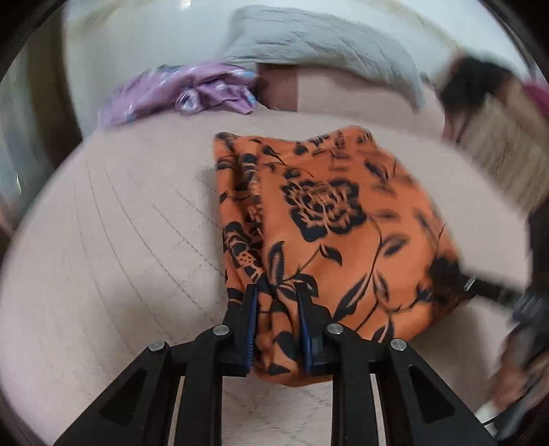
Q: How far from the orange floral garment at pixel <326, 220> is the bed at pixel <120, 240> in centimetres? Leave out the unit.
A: 20.9
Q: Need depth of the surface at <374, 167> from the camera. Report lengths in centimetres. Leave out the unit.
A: 21.6
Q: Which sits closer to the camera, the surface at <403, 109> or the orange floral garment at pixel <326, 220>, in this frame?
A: orange floral garment at pixel <326, 220>
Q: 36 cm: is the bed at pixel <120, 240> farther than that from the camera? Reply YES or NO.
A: NO
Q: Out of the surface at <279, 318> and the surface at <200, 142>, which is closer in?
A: surface at <279, 318>
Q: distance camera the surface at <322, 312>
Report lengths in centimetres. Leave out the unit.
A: 8.9
